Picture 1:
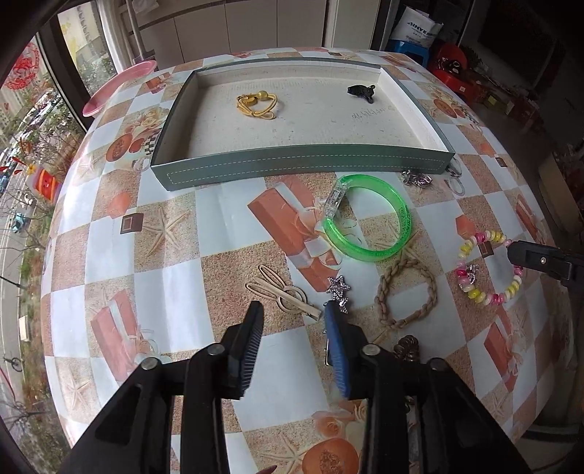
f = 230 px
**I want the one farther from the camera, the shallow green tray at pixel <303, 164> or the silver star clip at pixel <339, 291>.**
shallow green tray

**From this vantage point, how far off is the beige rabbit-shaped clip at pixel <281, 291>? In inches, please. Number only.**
6.1

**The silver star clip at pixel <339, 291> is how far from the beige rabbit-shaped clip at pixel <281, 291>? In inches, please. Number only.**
1.6

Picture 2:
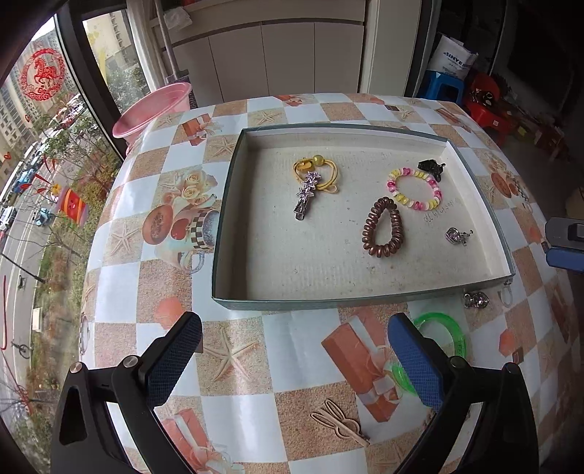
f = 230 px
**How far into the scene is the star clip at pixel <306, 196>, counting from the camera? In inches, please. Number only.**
8.6

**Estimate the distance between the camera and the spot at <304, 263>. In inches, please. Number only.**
7.8

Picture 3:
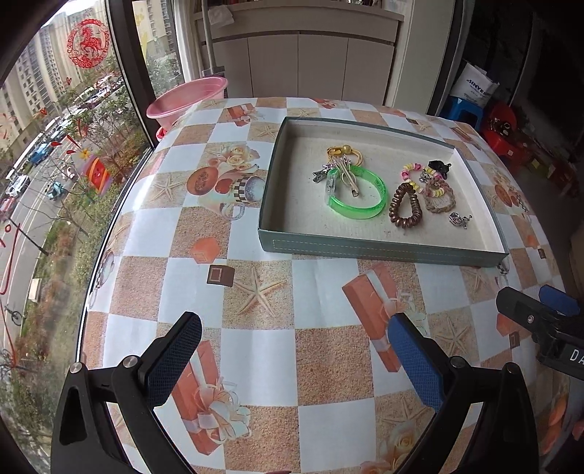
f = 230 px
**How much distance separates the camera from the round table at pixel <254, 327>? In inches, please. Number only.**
7.2

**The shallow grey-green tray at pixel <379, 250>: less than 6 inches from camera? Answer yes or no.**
no

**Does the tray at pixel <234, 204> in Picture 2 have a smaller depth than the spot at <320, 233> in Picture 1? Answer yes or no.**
no

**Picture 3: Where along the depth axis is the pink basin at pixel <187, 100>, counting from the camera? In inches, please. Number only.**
34.3

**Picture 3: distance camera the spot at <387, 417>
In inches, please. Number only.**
5.5

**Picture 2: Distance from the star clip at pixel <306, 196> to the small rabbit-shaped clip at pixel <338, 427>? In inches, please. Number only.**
8.3

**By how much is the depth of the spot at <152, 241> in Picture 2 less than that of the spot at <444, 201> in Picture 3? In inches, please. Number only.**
1.7

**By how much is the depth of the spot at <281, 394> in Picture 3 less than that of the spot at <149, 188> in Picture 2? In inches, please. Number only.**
3.6

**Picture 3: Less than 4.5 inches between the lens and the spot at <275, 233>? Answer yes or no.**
no

